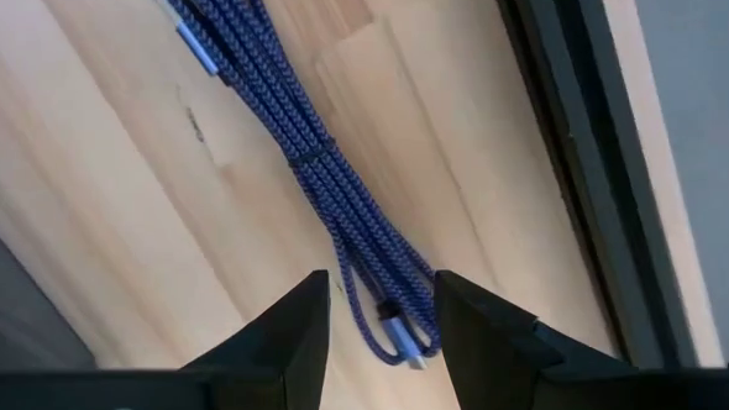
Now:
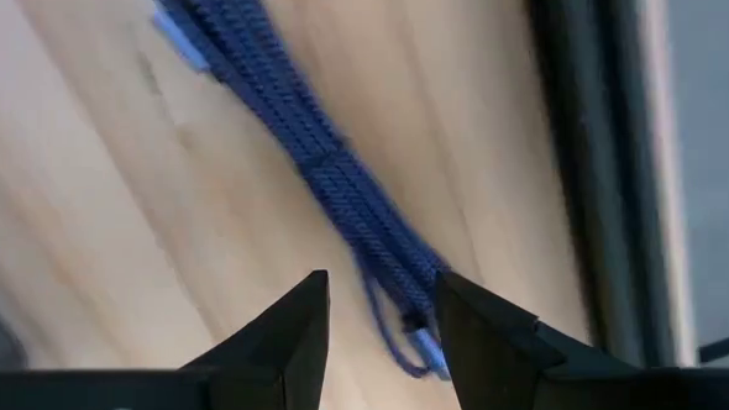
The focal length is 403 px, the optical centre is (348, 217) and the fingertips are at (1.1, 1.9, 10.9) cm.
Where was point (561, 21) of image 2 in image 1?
[537, 34]
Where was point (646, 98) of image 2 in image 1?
[625, 100]
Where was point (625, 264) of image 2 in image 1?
[630, 266]
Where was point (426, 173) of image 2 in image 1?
[432, 183]
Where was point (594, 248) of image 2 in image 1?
[600, 254]
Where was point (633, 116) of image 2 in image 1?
[615, 121]
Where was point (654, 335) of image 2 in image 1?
[669, 335]
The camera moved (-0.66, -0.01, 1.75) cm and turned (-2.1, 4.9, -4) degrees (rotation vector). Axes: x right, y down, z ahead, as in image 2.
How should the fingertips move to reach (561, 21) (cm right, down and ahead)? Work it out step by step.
Match in image 1: (537, 34)
Lens distortion: small
Without the rotation = (537, 34) rotated by (2.1, -4.9, 4) degrees = (512, 35)
Parallax in x = 512 − 561 = -49 px
Pixels from centre = 512 − 348 = 164 px
Depth = (focal length × move right − pixels from centre × move ahead) / parallax = (403 × (-0.66) − 164 × 1.75) / (-49) = (-265.98 − 287) / (-49) = -552.98 / (-49) = 11.3 cm
Right of the camera = (x − centre x) × depth / focal length = (561 − 348) × 11.3 / 403 = 6.0 cm
Down from the camera = (y − centre y) × depth / focal length = (21 − 217) × 11.3 / 403 = -5.5 cm
From the fingertips = (right, down, depth) − fingertips = (6.0, -5.5, 11.3) − (1.1, 1.9, 10.9) = (4.9, -7.4, 0.4) cm
Is that point where the fingertips would close? no
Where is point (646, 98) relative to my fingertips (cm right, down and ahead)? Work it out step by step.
Match in image 1: (625, 100)
Lens distortion: small
Without the rotation = (625, 100) rotated by (2.1, -4.9, 4) degrees = (587, 108)
Parallax in x = 587 − 646 = -59 px
Pixels from centre = 587 − 348 = 239 px
Depth = (focal length × move right − pixels from centre × move ahead) / parallax = (403 × (-0.66) − 239 × 1.75) / (-59) = (-265.98 − 418.25) / (-59) = -684.23 / (-59) = 11.6 cm
Right of the camera = (x − centre x) × depth / focal length = (646 − 348) × 11.6 / 403 = 8.6 cm
Down from the camera = (y − centre y) × depth / focal length = (98 − 217) × 11.6 / 403 = -3.4 cm
From the fingertips = (right, down, depth) − fingertips = (8.6, -3.4, 11.6) − (1.1, 1.9, 10.9) = (7.5, -5.3, 0.7) cm
Is that point where the fingertips would close? no
